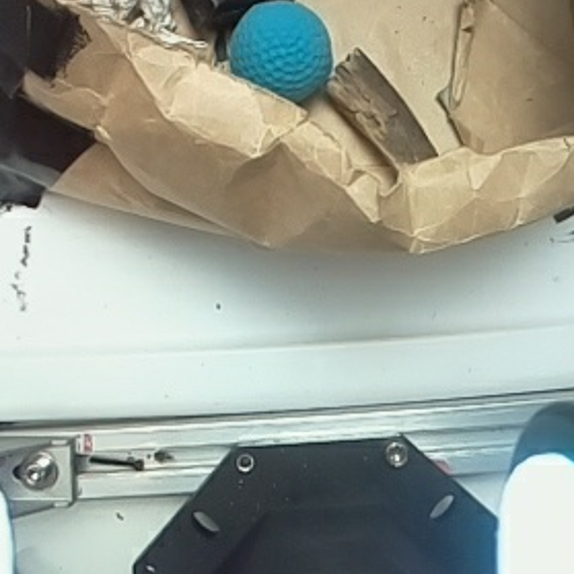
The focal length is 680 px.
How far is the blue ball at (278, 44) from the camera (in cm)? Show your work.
Actual size ≈ 4.2 cm
Opposite edges: (236, 23), (332, 71)
Apparent size = √((332 - 236)² + (71 - 23)²) = 107 px
Depth = focal length · actual size / apparent size = 680 · 4.2 / 107 = 26.7 cm
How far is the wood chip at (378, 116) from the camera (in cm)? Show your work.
Actual size ≈ 2.4 cm
Opposite edges: (358, 133), (401, 97)
Apparent size = √((401 - 358)² + (133 - 97)²) = 56 px
Depth = focal length · actual size / apparent size = 680 · 2.4 / 56 = 29.1 cm
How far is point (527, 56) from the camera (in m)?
0.290
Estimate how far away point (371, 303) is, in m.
0.290
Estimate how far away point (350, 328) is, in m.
0.290
